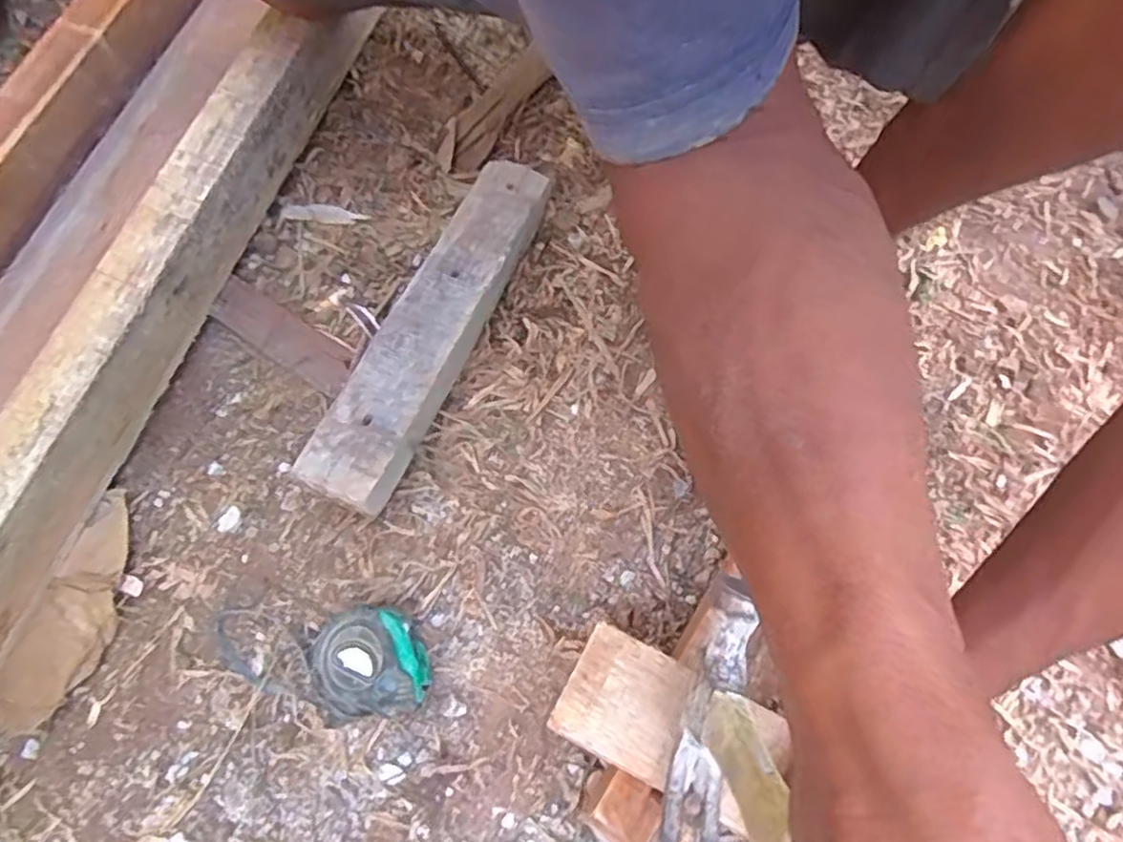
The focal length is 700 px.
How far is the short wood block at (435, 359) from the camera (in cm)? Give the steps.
Opposite edges: (525, 166), (330, 498)
Physical span: about 28.1 cm
Apparent span = sqrt((525 - 330)^2 + (498 - 166)^2) = 385 px
Depth = focal length * physical span / apparent span = 700 * 28.1 / 385 = 51.1 cm
